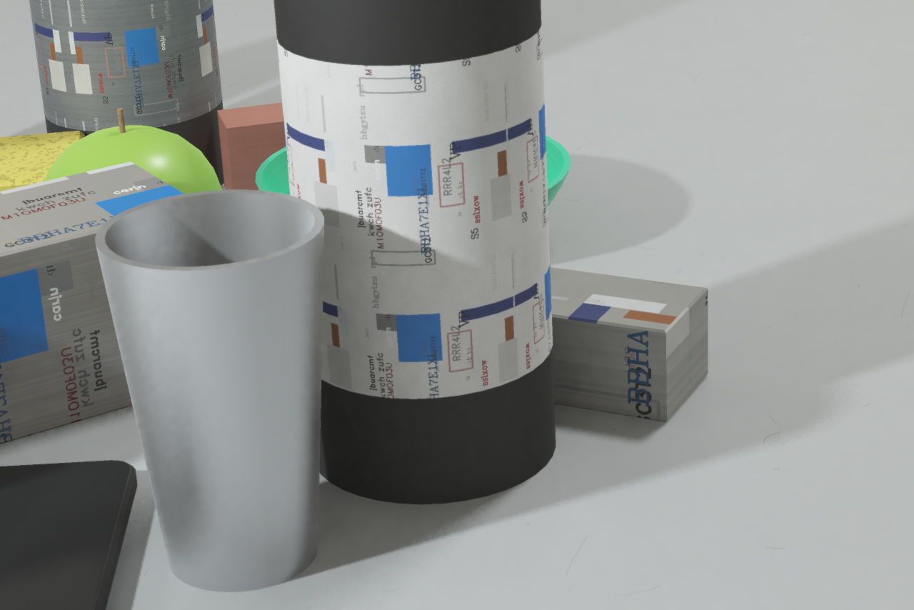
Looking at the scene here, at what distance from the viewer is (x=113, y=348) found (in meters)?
0.766

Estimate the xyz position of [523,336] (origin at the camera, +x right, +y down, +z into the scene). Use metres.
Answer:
(0.022, 0.010, 0.685)

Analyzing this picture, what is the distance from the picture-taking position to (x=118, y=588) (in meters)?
0.651

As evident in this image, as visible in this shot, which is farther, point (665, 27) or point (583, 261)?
point (665, 27)

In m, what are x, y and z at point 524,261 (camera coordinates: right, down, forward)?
(0.023, -0.015, 0.677)

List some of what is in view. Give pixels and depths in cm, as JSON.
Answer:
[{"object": "cup", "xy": [224, 376], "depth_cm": 60.9}]

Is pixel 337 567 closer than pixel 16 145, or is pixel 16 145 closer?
pixel 337 567

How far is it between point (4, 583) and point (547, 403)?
19.5 centimetres

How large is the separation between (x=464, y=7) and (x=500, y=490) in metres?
0.171

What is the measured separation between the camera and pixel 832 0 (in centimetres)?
128.7

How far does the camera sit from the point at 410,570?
65.3 centimetres

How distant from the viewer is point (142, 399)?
624 mm

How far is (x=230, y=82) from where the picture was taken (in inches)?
46.55

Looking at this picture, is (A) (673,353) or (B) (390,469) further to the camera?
(A) (673,353)

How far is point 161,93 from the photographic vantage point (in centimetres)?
96.9

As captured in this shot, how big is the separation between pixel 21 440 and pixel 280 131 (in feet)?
0.884

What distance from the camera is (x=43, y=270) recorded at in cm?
74.0

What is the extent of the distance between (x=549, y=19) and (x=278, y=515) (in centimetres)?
69.5
